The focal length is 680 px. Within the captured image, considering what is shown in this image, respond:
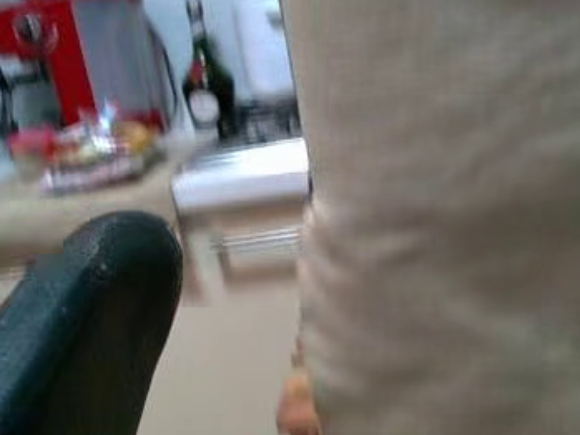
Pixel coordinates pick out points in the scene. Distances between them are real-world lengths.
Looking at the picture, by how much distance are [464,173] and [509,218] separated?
3.0cm

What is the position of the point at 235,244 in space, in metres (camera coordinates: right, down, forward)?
(-0.069, 0.034, 0.860)

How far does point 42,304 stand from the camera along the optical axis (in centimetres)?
7.2

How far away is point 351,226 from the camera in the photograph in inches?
12.84

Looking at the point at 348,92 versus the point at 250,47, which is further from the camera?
the point at 250,47

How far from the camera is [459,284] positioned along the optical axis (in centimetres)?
32.5

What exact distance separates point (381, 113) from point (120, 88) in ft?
3.021

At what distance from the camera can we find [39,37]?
3.669 feet

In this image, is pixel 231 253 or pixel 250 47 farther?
pixel 250 47

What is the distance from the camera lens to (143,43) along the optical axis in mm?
1186

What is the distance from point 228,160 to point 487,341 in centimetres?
59.1

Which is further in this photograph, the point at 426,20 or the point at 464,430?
the point at 464,430

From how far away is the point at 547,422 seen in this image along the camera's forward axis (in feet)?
1.123

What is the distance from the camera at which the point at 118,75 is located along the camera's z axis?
1142mm

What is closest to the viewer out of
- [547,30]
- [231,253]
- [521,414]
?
[547,30]

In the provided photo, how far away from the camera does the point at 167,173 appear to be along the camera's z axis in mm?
867

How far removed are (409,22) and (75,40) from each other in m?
0.941

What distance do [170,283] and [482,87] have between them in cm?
22.6

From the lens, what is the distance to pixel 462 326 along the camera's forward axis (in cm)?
33.2

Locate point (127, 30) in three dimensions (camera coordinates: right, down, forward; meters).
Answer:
(-0.273, -0.312, 1.130)

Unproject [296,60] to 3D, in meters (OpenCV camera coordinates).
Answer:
(0.003, -0.074, 0.316)

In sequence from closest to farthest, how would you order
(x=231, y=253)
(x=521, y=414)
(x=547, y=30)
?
(x=547, y=30), (x=521, y=414), (x=231, y=253)
